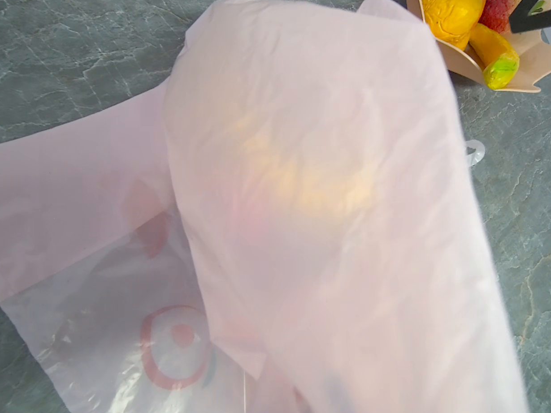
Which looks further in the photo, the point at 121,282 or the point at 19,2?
the point at 19,2

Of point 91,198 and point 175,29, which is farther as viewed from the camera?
point 175,29

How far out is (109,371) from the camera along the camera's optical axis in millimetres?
196

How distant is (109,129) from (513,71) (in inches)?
15.63

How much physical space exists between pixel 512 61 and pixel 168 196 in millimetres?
374

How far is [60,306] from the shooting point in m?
0.200

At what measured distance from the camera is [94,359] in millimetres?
196

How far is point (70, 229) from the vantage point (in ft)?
0.699

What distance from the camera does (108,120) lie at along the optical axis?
239 mm

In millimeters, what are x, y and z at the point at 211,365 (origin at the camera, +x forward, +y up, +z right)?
(210, -102, -42)

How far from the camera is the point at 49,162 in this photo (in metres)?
0.221

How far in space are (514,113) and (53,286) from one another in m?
0.539

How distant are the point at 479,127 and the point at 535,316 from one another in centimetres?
22.4

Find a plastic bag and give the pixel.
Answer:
[324, 193]

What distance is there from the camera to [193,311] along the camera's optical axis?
21.7 cm

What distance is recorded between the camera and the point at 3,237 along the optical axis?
0.203 m

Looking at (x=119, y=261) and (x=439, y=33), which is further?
(x=439, y=33)

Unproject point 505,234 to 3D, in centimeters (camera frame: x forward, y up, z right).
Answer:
(32.7, -3.0, 27.6)
